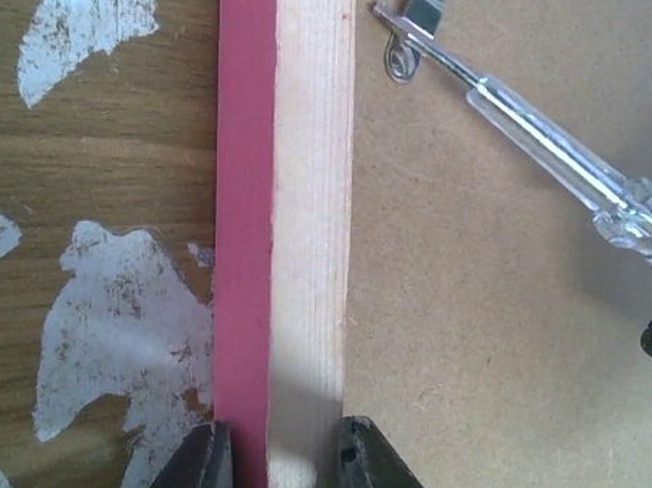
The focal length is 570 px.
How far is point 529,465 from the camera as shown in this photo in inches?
5.37

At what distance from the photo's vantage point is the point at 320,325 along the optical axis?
0.276 ft

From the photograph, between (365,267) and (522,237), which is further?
(522,237)

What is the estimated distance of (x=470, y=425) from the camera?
0.411 feet

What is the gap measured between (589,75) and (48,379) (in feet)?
0.440

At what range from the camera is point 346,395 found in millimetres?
107

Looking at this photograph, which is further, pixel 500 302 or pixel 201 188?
pixel 500 302

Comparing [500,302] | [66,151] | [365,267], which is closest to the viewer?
[66,151]

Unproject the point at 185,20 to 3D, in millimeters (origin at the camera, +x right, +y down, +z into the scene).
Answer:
(-23, -36, 90)

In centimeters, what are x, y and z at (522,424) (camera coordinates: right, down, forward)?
(4.5, 4.2, 13.4)

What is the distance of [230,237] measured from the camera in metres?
0.090

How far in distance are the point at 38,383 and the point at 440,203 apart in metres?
0.080

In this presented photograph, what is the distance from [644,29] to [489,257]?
0.078m

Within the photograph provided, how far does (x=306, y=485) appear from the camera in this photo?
0.280ft

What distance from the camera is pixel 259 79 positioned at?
8.3 cm

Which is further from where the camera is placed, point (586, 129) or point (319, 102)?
point (586, 129)

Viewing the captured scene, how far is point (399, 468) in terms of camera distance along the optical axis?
75 millimetres

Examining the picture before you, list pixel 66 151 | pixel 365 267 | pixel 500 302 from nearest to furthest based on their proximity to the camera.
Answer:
1. pixel 66 151
2. pixel 365 267
3. pixel 500 302

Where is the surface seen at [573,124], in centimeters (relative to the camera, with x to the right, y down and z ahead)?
(5.8, -2.8, 13.7)

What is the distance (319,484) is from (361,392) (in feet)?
0.081

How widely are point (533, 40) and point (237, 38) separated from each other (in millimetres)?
73

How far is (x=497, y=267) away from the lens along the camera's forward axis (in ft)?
0.413

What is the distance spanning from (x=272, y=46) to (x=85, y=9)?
28mm
